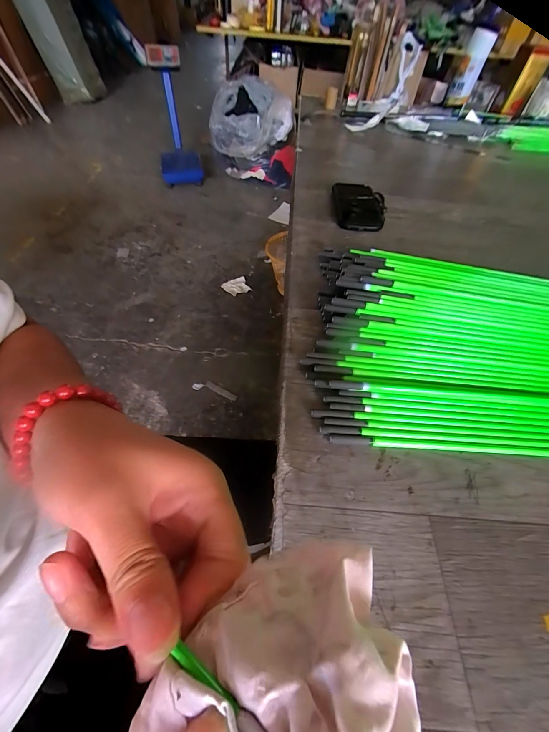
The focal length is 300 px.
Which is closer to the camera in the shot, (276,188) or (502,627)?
(502,627)

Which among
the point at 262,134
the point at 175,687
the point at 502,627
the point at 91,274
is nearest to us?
the point at 175,687

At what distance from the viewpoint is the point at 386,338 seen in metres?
0.356

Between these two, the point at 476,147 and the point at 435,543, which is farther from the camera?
the point at 476,147

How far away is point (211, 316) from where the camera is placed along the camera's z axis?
148.2 cm

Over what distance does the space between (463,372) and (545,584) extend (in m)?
0.198

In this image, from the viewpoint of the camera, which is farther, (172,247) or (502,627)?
(172,247)

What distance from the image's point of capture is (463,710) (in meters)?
0.193

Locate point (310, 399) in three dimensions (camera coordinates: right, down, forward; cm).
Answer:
(3.9, 3.7, 32.7)

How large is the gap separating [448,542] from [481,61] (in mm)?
1377

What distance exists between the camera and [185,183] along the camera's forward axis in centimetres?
220.7

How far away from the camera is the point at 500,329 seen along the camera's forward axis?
0.374 metres

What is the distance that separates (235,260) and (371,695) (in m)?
1.817

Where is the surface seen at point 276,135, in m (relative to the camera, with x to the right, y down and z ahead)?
(0.013, -1.543, 2.012)

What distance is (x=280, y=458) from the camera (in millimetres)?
287

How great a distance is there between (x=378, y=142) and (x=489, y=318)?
0.703 meters

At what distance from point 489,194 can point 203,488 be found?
0.873m

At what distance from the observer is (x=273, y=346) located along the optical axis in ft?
4.611

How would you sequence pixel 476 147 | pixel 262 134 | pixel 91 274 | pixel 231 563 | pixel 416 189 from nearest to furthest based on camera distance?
pixel 231 563, pixel 416 189, pixel 476 147, pixel 91 274, pixel 262 134

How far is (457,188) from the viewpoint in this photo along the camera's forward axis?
689 millimetres

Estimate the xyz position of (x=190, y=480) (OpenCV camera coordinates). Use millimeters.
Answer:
(-37, 51, 133)

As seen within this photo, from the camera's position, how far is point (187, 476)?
13.4cm

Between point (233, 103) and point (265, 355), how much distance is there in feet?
5.834
